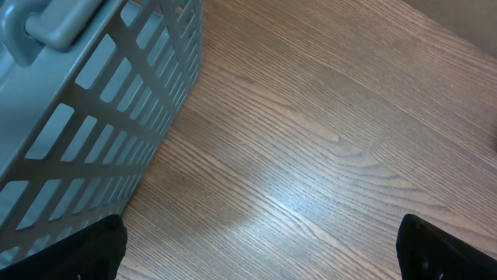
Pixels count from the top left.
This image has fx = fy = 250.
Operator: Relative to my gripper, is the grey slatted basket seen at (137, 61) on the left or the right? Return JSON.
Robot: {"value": "left"}
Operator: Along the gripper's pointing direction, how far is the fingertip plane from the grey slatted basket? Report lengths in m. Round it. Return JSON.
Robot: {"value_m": 0.08}
